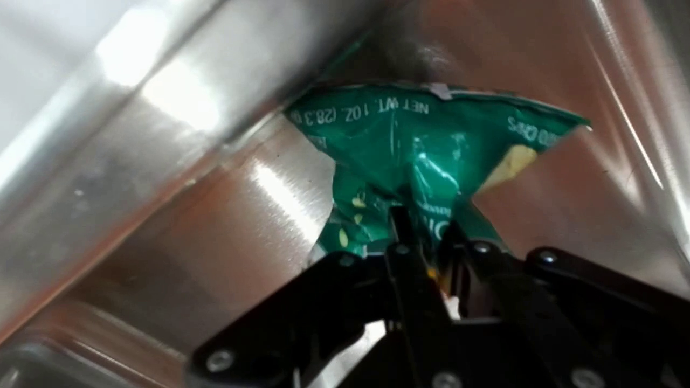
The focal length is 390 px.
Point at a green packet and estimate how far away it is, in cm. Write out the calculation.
Location: (425, 143)
Edge pixels: (435, 84), (443, 232)
Size in the image = √((443 − 435)² + (232 − 84)²) = 148 px
True size ≈ 5.5 cm
Depth = focal length × true size / size in the image = 390 × 5.5 / 148 = 14.5 cm
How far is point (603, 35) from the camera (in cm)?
19.2
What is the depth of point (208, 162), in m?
0.100
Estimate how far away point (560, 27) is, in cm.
18.9
